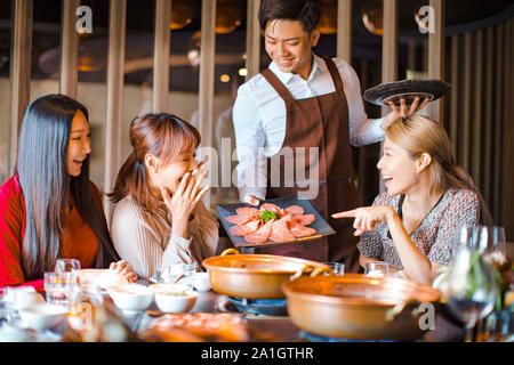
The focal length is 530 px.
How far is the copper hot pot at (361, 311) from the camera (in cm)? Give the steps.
Opposite edges: (282, 285), (440, 297)
Actual size ≈ 29.4 cm
Size in the image = √((440 - 282)² + (297 - 285)²) = 158 px
Distance = focal length · actual size / size in the image = 530 · 29.4 / 158 = 98.6 cm
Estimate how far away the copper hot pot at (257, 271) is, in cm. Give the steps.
Opposite edges: (205, 259), (316, 275)
Actual size ≈ 26.5 cm
Size in the image = √((316 - 205)² + (275 - 259)²) = 112 px
Distance = focal length · actual size / size in the image = 530 · 26.5 / 112 = 125.4 cm
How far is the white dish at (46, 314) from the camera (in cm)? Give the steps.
Opposite edges: (22, 322), (66, 310)
Actual size ≈ 9.7 cm
Size in the image = √((66 - 22)² + (322 - 310)²) = 46 px
Distance = focal length · actual size / size in the image = 530 · 9.7 / 46 = 111.8 cm
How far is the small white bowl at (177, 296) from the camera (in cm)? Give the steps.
Opposite edges: (153, 297), (198, 297)
Actual size ≈ 10.8 cm
Size in the image = 198 - 153 = 45 px
Distance = focal length · actual size / size in the image = 530 · 10.8 / 45 = 127.2 cm
